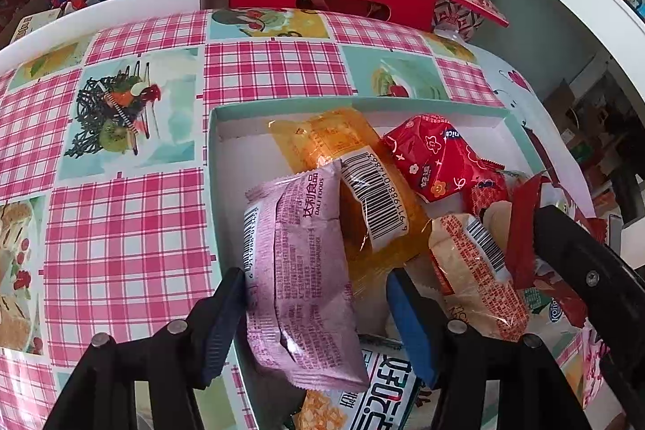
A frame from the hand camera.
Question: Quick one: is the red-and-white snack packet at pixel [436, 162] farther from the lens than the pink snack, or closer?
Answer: farther

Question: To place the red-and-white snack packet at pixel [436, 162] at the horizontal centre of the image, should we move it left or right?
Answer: left

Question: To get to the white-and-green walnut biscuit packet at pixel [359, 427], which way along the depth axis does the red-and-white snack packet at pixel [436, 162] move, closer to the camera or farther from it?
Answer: closer

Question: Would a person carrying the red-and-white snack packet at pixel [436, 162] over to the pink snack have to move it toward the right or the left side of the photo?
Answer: left

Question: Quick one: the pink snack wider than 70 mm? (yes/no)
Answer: no

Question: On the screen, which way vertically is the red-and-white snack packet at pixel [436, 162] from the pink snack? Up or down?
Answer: up

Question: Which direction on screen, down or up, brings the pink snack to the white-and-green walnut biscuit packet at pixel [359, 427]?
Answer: down

